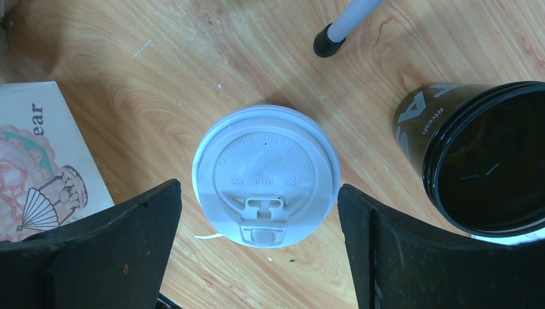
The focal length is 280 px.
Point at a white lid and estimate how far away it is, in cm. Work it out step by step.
Position in the image: (267, 170)
Edges: (234, 112), (299, 241)
Span in pixels = √((299 - 234)² + (241 - 112)²) = 144 px
Real span ≈ 8.6 cm
Depth = focal length · real span / span in pixels = 280 · 8.6 / 144 = 16.7 cm
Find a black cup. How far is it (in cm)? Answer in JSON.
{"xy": [473, 183], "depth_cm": 19.7}
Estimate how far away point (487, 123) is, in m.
0.210
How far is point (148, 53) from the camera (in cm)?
23.1
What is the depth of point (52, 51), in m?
0.233
